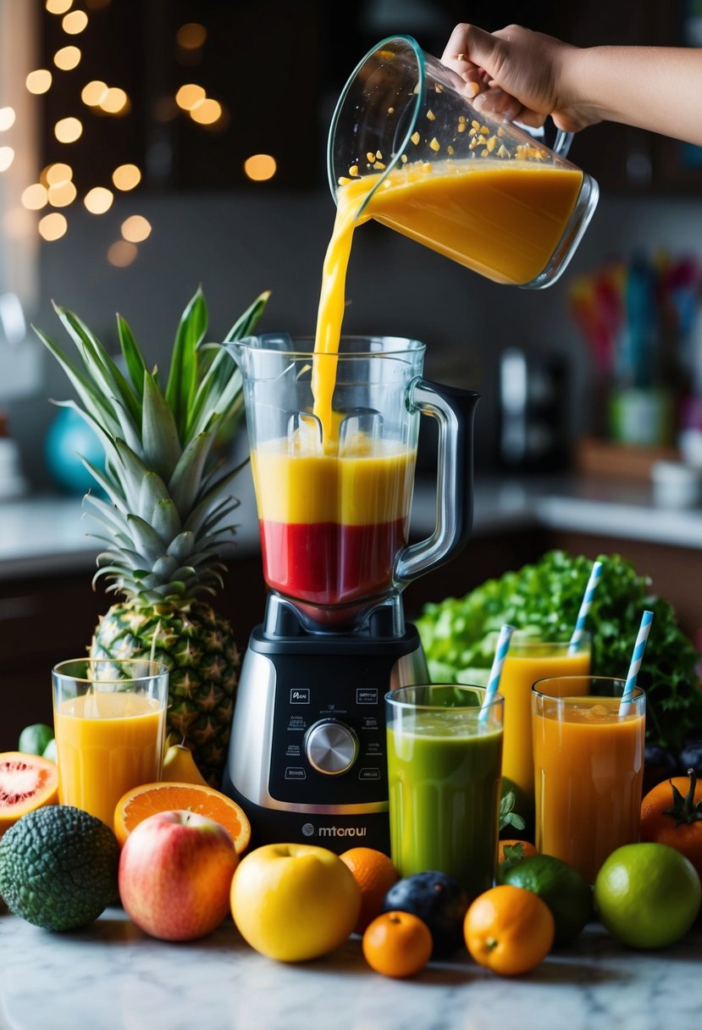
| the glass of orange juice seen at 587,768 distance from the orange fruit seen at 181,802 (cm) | 29 |
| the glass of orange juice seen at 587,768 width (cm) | 8 |
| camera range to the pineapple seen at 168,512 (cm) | 152 |
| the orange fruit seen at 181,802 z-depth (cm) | 136 |
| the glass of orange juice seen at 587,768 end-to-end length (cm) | 14 |
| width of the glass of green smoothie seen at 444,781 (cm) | 8 |
